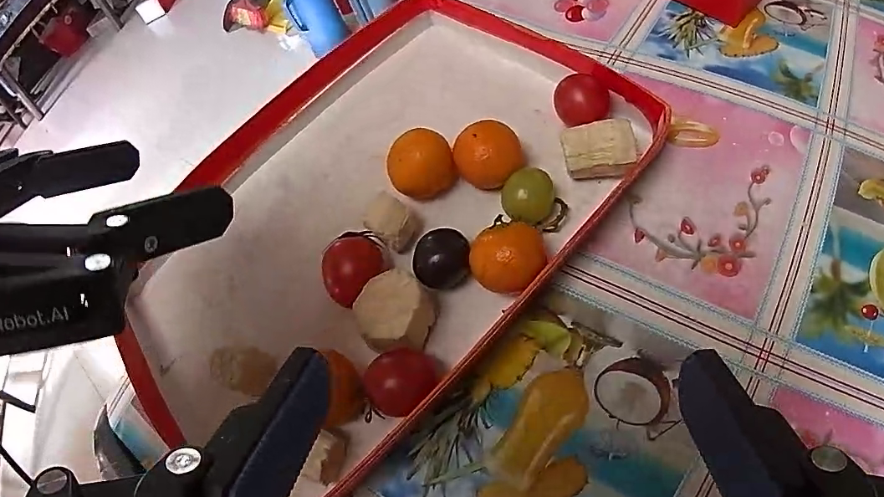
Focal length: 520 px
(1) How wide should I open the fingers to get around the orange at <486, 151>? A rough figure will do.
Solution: 34 millimeters
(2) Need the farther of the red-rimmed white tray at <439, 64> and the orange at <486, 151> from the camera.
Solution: the red-rimmed white tray
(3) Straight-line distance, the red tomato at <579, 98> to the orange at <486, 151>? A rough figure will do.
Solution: 59 millimeters
